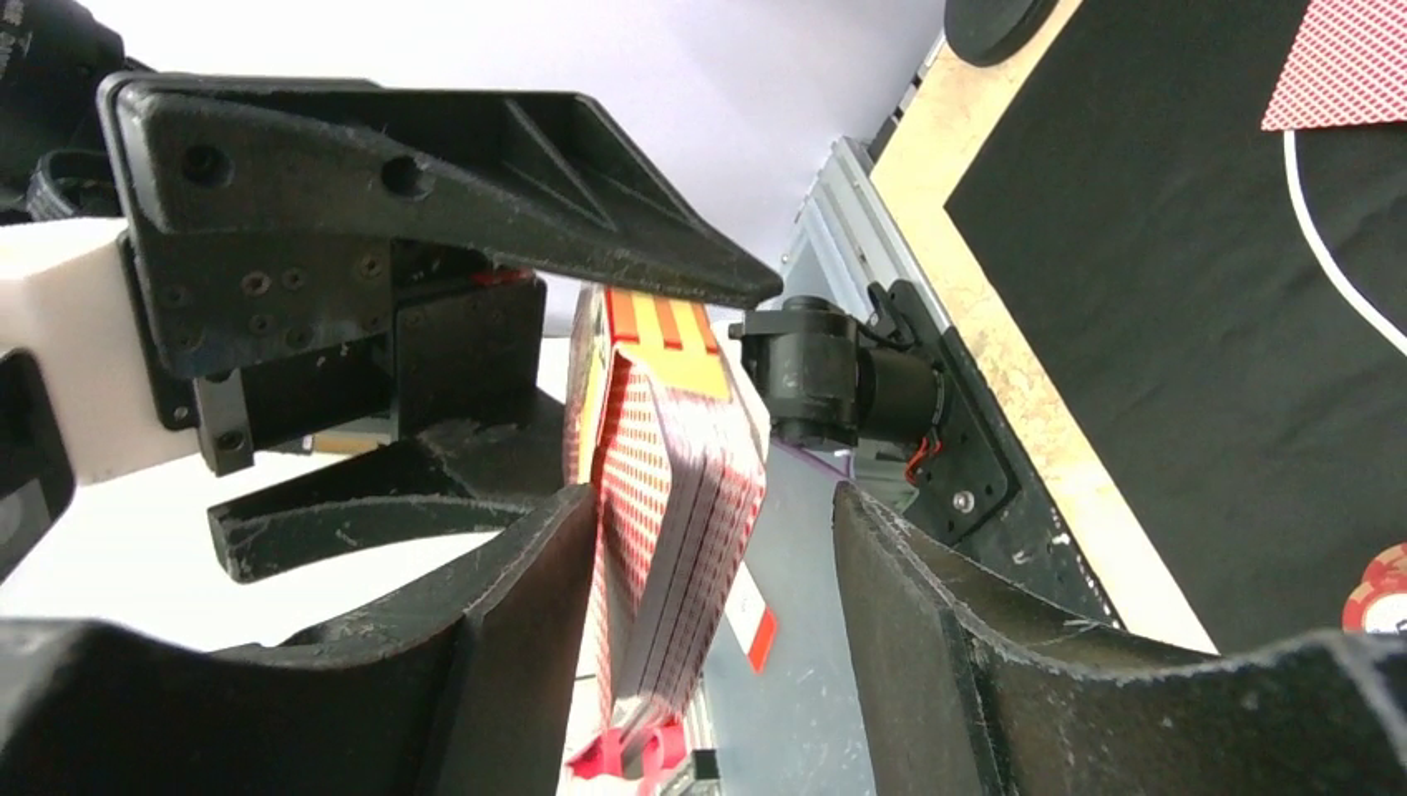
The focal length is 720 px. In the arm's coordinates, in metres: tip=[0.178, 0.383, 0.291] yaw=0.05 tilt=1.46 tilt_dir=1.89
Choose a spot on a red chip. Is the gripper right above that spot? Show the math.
Red chip: pixel (1369, 609)
Going straight down, the gripper lands: right of the image
Offset right in the image ≈ -0.014 m
Offset up in the image ≈ 0.007 m
Image right, in the arm's axes = (cos(yaw), sin(yaw)) = (cos(0.05), sin(0.05)) = (0.999, 0.050)
Image up, in the arm's axes = (-sin(yaw), cos(yaw)) = (-0.050, 0.999)
Move = offset right × image right + offset up × image up = -0.014 × (0.999, 0.050) + 0.007 × (-0.050, 0.999) = (-0.014, 0.006) m
New position = tip + move = (0.178, 0.383) + (-0.014, 0.006) = (0.164, 0.389) m
Length of the move = √((-0.014)² + 0.006²) = 0.015 m
Lined up (within 0.02 m)? 0.015 < 0.02, so yes
